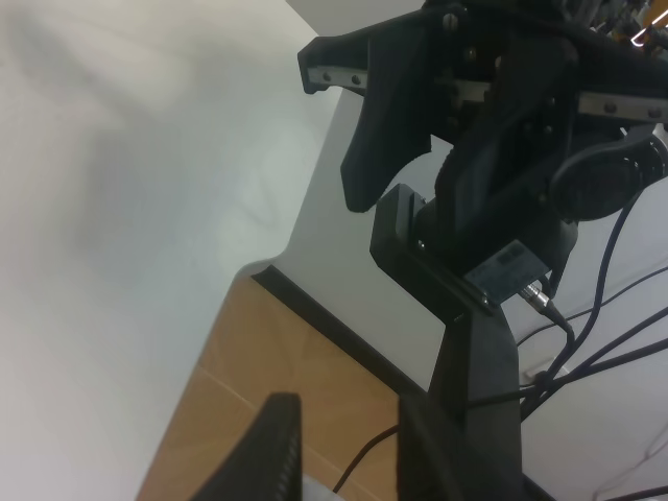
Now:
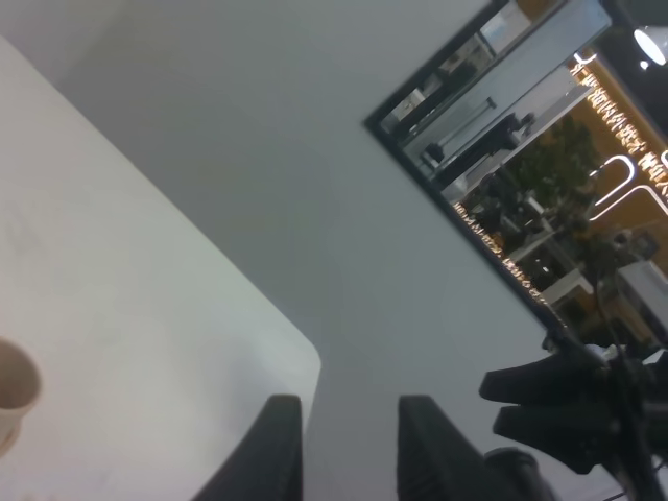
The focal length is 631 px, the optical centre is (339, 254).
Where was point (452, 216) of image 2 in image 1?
out of view
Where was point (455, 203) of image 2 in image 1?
out of view
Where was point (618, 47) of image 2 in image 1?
out of view
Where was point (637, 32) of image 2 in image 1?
out of view
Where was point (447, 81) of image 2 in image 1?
out of view
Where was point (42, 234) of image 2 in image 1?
out of view
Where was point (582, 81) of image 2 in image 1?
out of view
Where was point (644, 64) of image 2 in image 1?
out of view
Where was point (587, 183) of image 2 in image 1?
out of view
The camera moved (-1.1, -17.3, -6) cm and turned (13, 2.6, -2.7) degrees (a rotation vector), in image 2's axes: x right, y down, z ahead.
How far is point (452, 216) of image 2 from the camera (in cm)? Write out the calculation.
In image 1: out of view, so can't triangulate
Estimated depth ≈ 116.7 cm
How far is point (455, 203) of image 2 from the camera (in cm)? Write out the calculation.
In image 1: out of view, so can't triangulate
Estimated depth ≈ 116.3 cm
